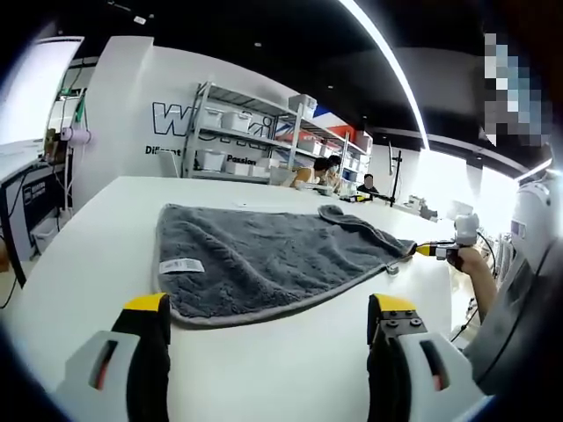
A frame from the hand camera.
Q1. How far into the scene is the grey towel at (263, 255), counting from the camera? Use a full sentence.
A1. Along the camera's viewing axis, the grey towel at (263, 255) is 256 mm out.

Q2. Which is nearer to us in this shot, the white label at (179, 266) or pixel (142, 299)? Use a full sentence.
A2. The nearer to the camera, of the white label at (179, 266) and pixel (142, 299), is pixel (142, 299).

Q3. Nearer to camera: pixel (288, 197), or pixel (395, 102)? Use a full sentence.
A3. Comparing pixel (288, 197) with pixel (395, 102), the nearer to the camera is pixel (288, 197).

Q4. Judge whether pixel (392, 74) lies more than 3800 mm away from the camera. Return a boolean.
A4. false

